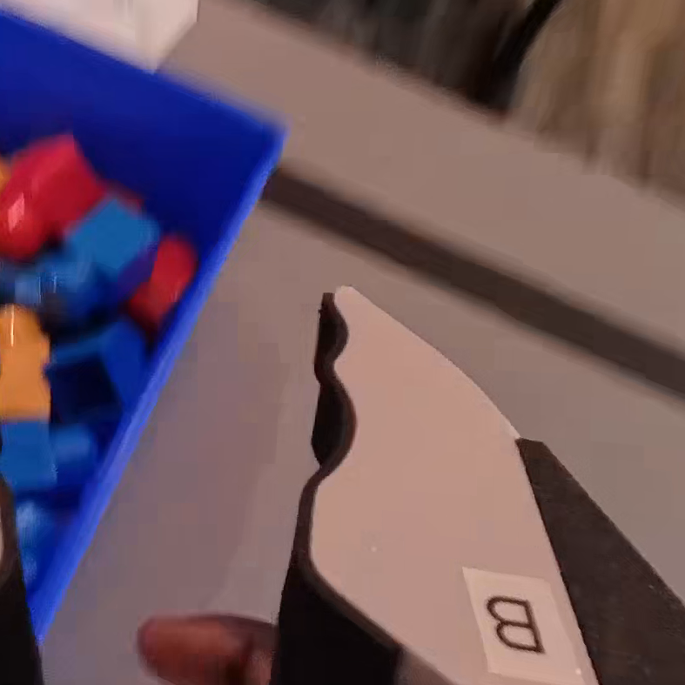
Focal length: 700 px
1. How much more depth does the spot at (216, 646) have than the spot at (662, 600)?
around 0.156 m
2. What's the depth of the spot at (542, 90) in this frame?
around 2.052 m
3. How far away does the spot at (670, 444) sit from the point where this was shot?
around 0.465 m
4. how far between the spot at (662, 600) and the spot at (384, 295)
around 0.367 m
5. Out of the spot at (171, 445) and the spot at (384, 295), which one is the farther away?
the spot at (384, 295)
6. how far apart the spot at (216, 646) and the spot at (171, 445)
around 0.118 m
